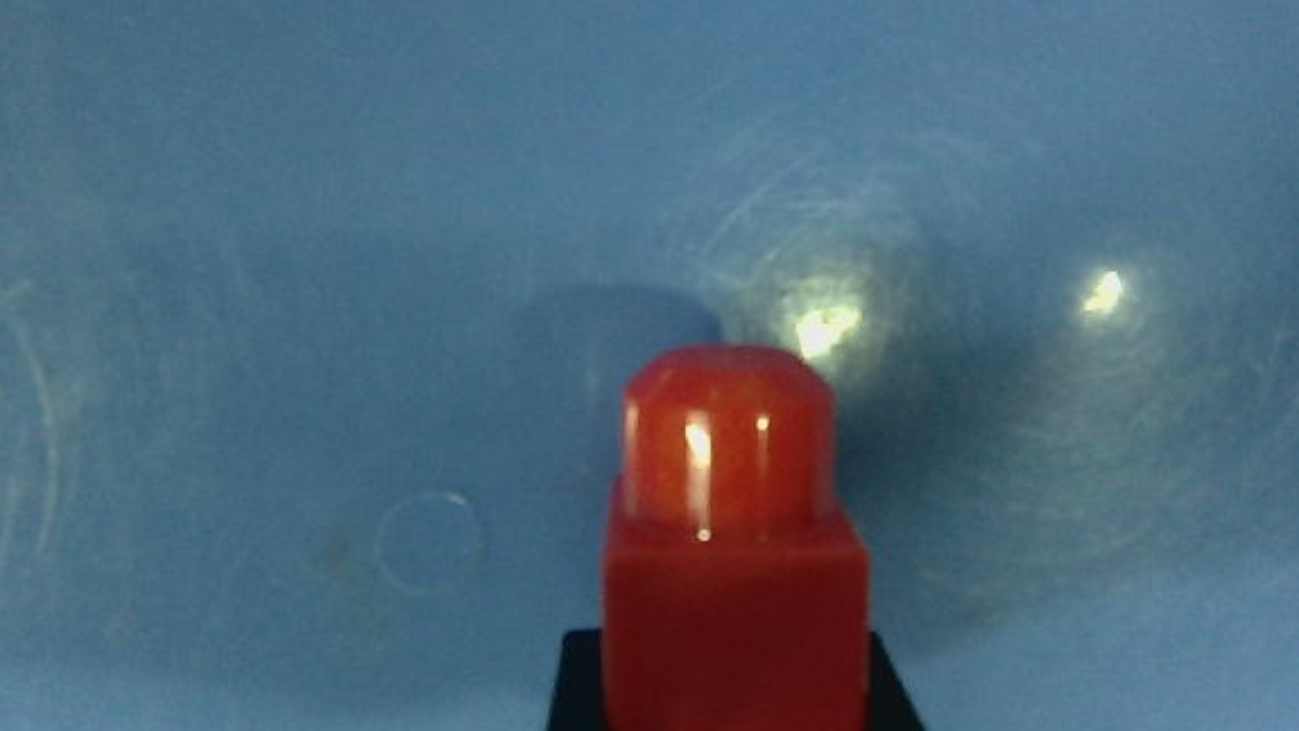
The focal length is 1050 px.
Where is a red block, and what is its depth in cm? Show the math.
Position in the image: (732, 548)
Opposite edges: (605, 596), (865, 596)
Size in pixels = 865 - 605 = 260 px
True size ≈ 3.2 cm
Depth = focal length * true size / size in pixels = 1050 * 3.2 / 260 = 12.9 cm
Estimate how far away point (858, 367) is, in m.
0.171
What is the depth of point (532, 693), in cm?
17.1
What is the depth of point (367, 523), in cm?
16.3
